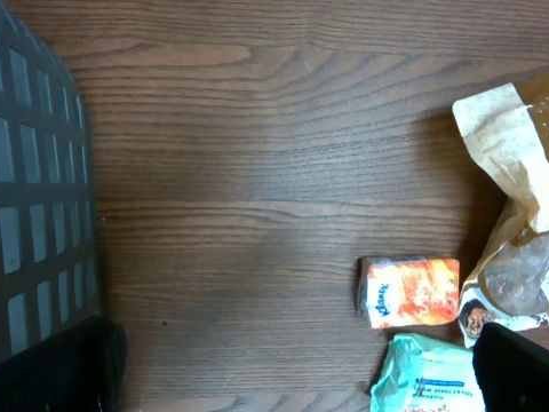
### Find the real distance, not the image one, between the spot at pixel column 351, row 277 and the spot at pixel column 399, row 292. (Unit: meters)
0.042m.

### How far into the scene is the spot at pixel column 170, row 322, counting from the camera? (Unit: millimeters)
304mm.

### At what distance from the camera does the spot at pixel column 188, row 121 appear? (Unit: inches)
11.7in.

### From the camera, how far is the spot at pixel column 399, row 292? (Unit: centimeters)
28.4cm.

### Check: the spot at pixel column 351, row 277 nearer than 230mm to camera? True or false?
False.

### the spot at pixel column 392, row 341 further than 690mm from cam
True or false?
False.

